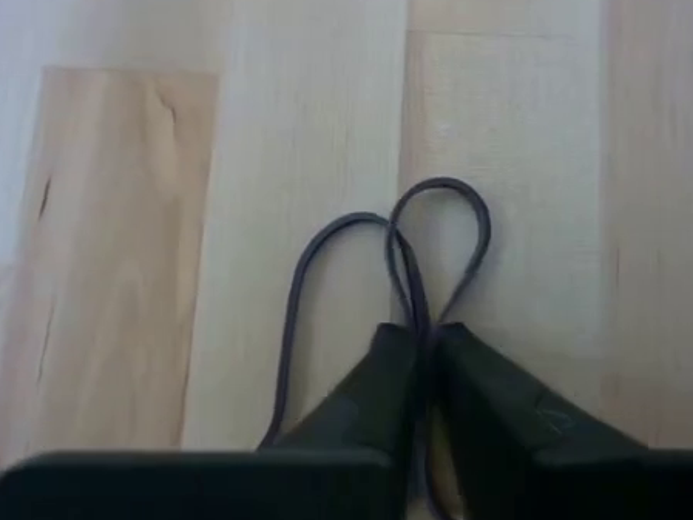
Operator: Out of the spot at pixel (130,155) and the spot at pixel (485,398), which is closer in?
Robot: The spot at pixel (485,398)
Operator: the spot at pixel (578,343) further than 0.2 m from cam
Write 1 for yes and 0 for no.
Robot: 0
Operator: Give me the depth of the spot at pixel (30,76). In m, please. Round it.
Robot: 0.10 m
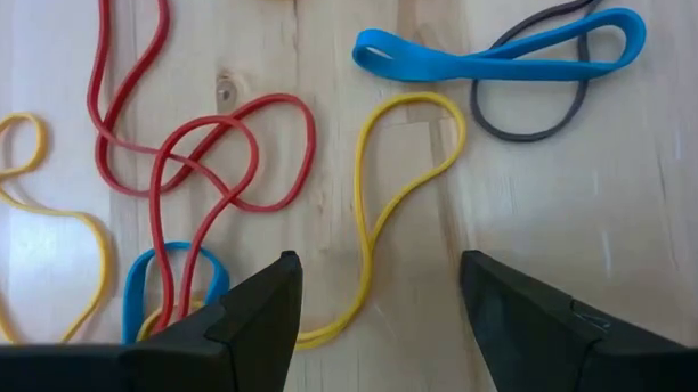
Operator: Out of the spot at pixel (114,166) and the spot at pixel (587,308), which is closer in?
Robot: The spot at pixel (587,308)
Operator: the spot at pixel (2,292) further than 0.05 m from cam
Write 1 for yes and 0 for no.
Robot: 1
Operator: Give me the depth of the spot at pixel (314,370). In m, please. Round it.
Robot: 0.11 m
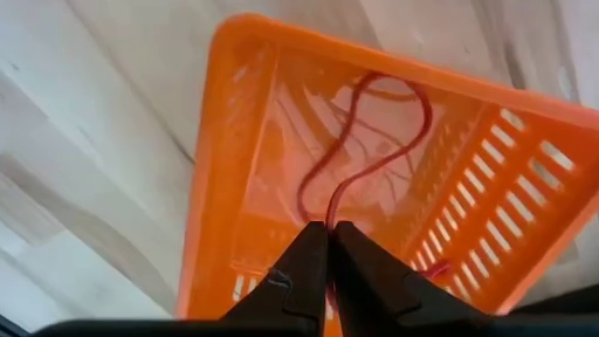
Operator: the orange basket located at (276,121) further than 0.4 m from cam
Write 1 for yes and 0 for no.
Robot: 0
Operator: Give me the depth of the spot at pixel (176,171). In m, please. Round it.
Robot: 0.18 m
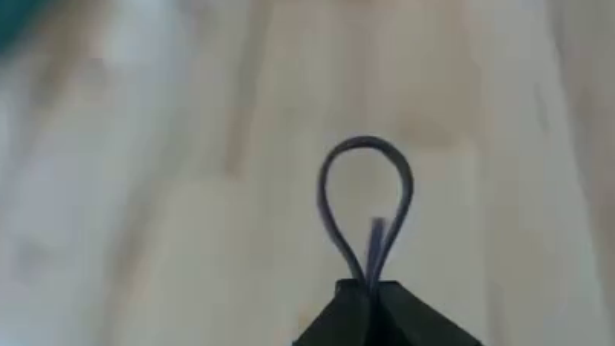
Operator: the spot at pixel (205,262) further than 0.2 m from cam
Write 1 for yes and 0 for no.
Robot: 1
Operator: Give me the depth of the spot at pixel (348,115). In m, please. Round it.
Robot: 0.28 m
